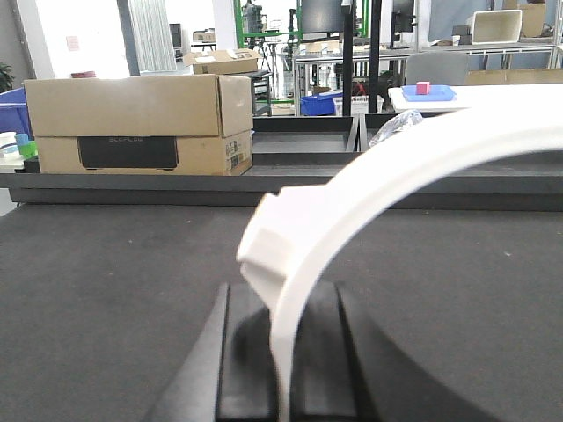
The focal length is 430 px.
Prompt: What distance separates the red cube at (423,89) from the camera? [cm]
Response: 207.2 centimeters

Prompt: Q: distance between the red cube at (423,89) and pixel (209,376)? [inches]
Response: 85.9 inches

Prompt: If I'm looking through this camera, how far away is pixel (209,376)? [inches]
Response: 3.1 inches

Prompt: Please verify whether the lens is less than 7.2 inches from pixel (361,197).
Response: yes

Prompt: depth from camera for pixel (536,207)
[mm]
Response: 867 millimeters

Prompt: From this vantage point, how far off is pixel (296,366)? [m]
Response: 0.081 meters

